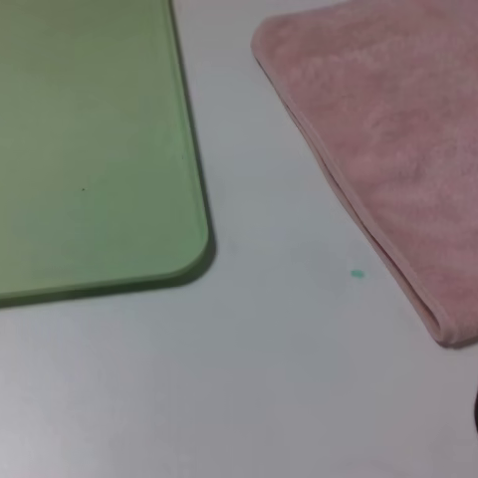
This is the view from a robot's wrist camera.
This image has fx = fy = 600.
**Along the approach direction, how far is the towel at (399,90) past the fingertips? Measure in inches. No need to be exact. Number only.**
13

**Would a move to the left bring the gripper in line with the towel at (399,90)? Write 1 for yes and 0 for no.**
0

